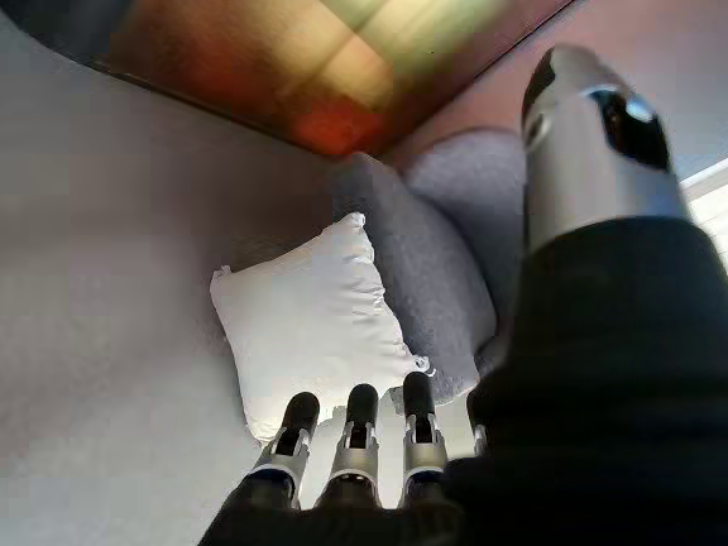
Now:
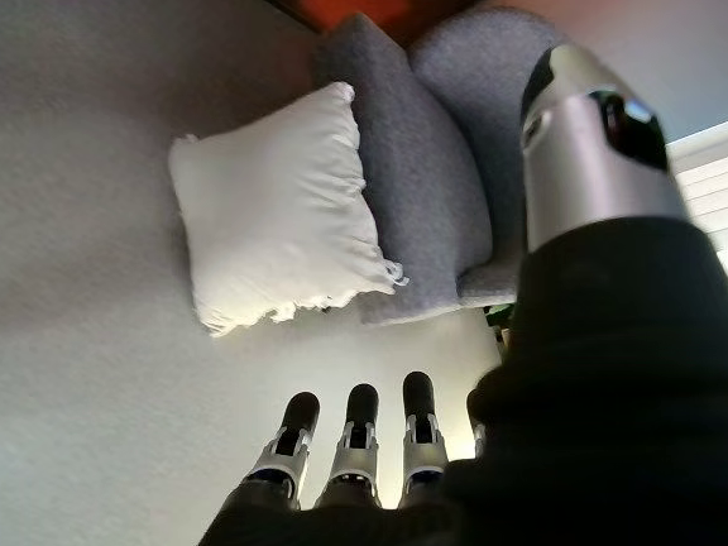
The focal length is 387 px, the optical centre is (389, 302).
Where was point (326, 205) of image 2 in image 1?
[358, 318]
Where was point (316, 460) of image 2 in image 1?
out of view
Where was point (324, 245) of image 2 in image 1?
[360, 353]
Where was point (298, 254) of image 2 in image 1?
[339, 364]
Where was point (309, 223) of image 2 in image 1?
[345, 335]
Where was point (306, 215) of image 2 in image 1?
[342, 329]
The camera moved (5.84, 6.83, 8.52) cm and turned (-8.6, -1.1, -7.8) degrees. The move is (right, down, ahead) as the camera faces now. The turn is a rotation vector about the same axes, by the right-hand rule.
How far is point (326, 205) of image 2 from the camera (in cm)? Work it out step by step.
Match in image 1: (358, 318)
Lens distortion: small
Corrected for the turn = (358, 318) rotated by (8.6, 1.1, 7.8) degrees = (367, 256)
Disparity in y = 256 - 205 = 51 px
Pixels from centre = 256 - 302 = -46 px
Depth = (focal length * move down - pixels from centre * move ahead) / disparity = (387 * 6.83 - (-46) * 8.52) / 51 = (2643.21 - (-391.92)) / 51 = 3035.13 / 51 = 59.5 cm
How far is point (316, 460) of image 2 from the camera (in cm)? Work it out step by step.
Match in image 1: out of view, so can't triangulate
Depth by eye ≈ 81.5 cm
